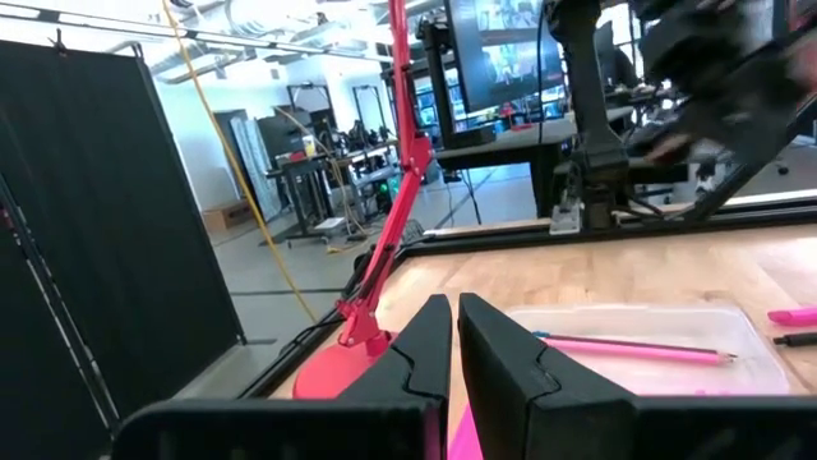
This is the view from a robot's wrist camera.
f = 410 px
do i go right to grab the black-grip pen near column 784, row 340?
Yes.
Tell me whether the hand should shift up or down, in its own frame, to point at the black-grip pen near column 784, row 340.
Down.
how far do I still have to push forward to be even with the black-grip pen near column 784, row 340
About 21.6 cm.
